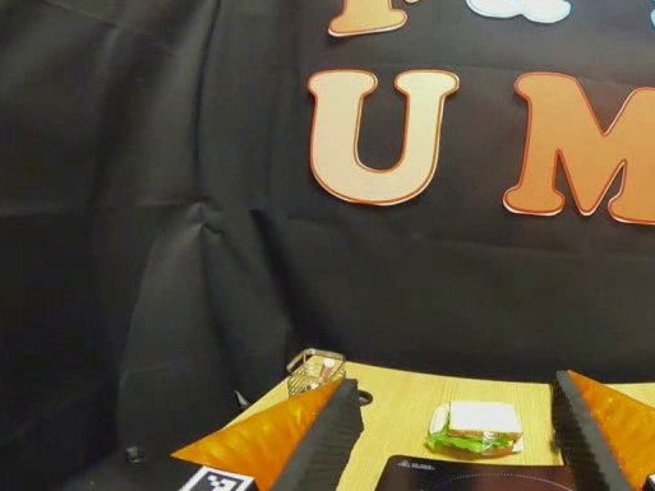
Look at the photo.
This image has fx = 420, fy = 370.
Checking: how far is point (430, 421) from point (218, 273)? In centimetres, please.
Roughly 58 centimetres in a straight line.
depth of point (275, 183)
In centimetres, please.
Close to 89 centimetres.
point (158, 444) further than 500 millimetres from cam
yes
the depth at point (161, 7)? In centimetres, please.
69 centimetres.
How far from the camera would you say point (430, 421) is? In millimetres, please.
Somewhere near 559 millimetres.
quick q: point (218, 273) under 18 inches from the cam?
no
